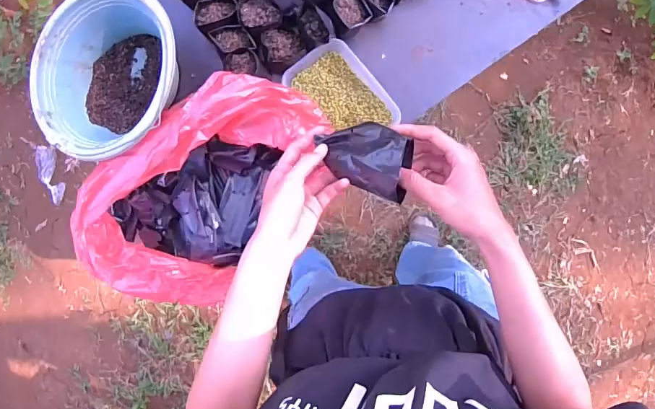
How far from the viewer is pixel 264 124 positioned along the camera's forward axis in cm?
59.8

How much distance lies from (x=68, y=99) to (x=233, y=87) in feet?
0.989

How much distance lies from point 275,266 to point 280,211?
0.058 meters

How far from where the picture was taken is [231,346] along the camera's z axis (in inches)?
16.85

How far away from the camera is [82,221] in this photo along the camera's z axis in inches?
23.13

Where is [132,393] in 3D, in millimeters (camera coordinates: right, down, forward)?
(-766, 751, 1499)

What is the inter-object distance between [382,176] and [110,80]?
0.542 meters

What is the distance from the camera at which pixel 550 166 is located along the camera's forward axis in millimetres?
1440

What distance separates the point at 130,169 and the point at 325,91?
32.4 cm

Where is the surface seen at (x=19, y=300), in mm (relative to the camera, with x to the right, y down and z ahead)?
(-1326, 452, 1544)

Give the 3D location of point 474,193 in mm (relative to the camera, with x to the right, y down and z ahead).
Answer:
(143, -9, 418)

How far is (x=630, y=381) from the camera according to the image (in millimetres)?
1526

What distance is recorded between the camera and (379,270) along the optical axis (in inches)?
58.16

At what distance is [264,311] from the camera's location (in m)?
0.450

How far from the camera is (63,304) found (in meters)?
1.534

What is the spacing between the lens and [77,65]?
638mm

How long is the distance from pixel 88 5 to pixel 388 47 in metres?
0.499

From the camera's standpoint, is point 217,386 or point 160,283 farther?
point 160,283

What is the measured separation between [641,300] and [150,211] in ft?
6.120
